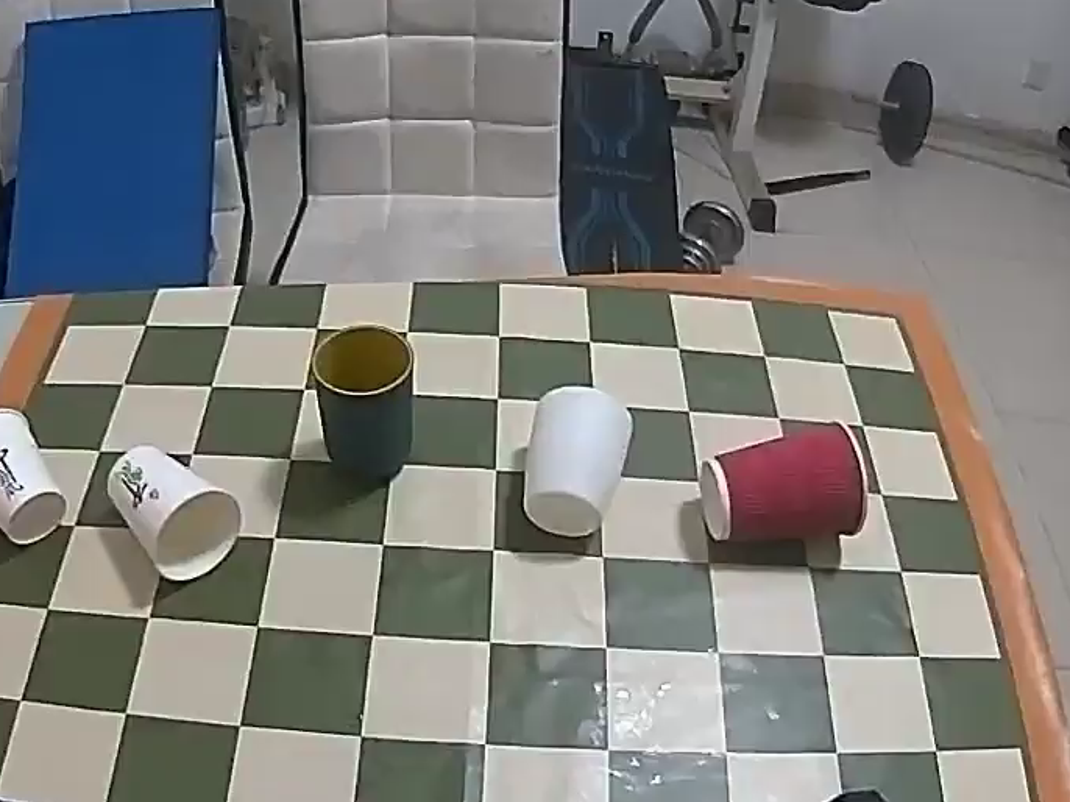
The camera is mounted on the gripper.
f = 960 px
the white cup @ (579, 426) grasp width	2.7 inches.
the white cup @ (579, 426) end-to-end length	4.3 inches.
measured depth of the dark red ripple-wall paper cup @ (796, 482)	25.4 inches.
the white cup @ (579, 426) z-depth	26.6 inches.
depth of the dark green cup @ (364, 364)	27.4 inches.
